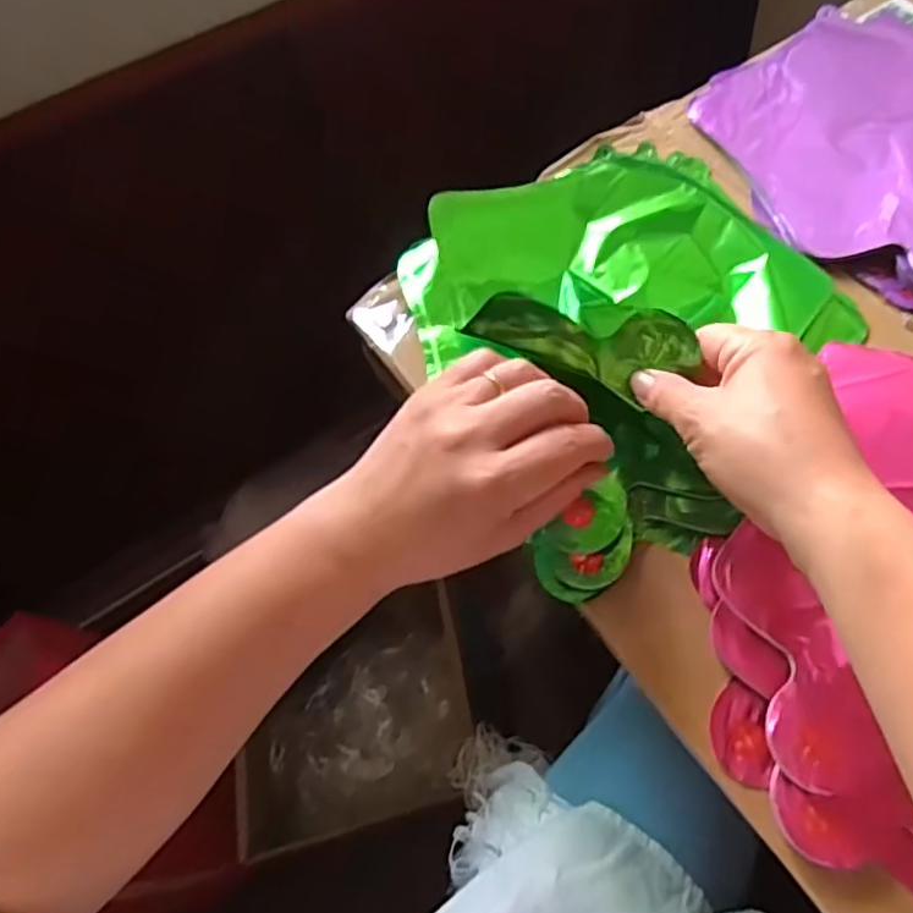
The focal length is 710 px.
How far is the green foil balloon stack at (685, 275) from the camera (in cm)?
39.4
